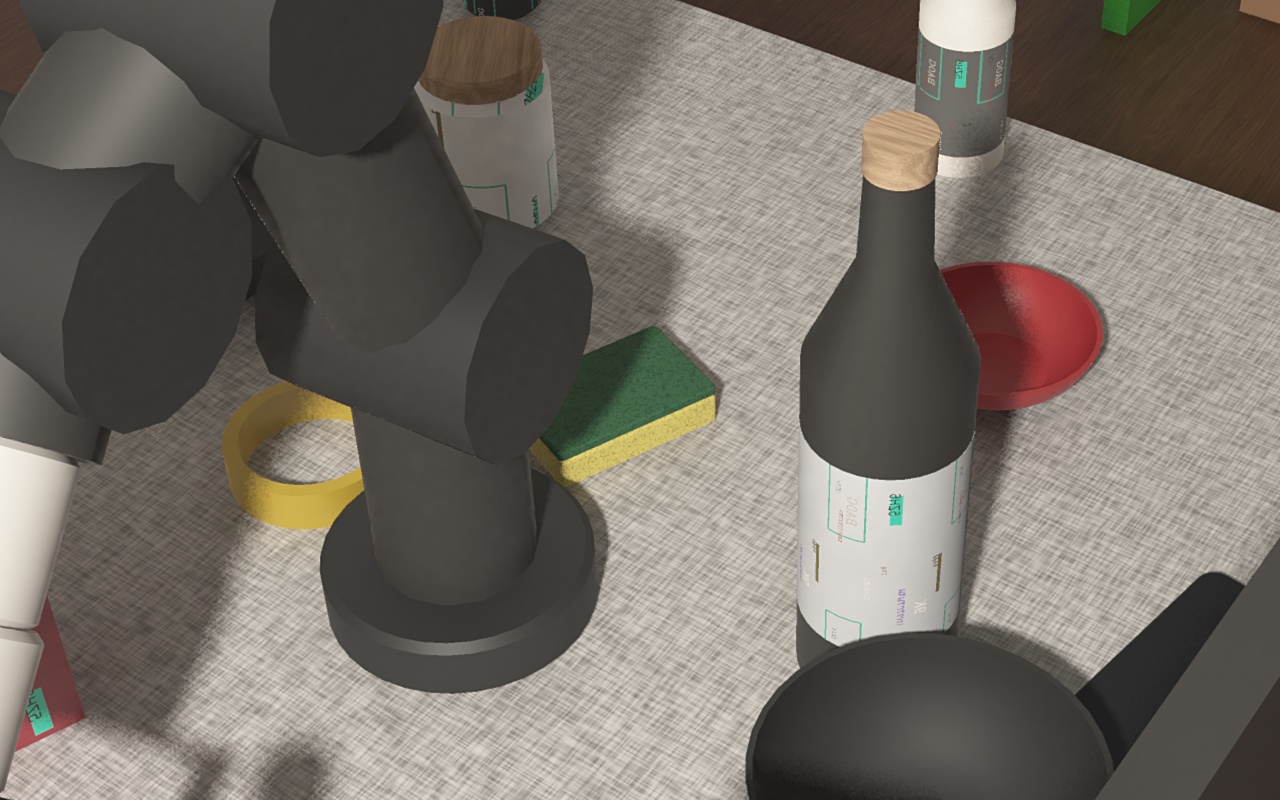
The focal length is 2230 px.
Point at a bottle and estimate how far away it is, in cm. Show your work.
Location: (886, 417)
Edges: (800, 387), (977, 391)
Size in the image = sqrt((977 - 800)^2 + (391 - 387)^2) = 177 px
Physical size: about 7.4 cm
Depth = focal length * physical size / size in the image = 2230 * 7.4 / 177 = 93.2 cm
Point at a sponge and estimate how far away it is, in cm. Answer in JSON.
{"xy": [625, 406], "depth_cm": 116.5}
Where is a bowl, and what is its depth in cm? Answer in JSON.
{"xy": [1024, 331], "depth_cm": 122.7}
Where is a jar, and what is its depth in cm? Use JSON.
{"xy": [494, 115], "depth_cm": 125.1}
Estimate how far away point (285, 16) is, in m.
0.730
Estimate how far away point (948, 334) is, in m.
0.913
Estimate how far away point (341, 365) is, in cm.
95.2
